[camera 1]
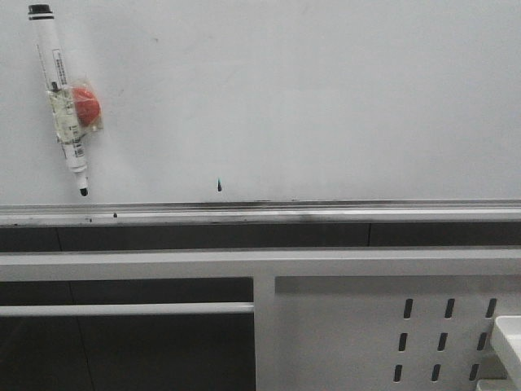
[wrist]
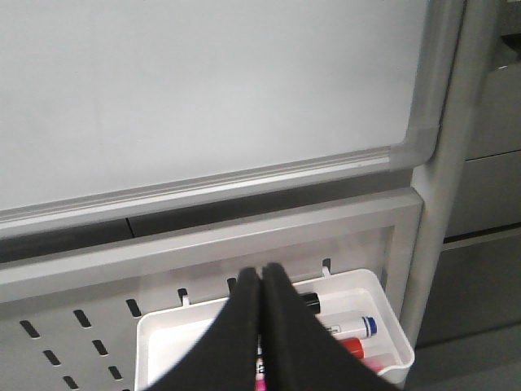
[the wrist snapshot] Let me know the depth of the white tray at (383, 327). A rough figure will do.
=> Roughly 31 centimetres
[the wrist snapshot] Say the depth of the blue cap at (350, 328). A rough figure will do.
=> Roughly 32 centimetres
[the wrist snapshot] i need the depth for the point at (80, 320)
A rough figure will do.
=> Roughly 32 centimetres
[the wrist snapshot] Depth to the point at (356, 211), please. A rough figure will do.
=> Roughly 29 centimetres
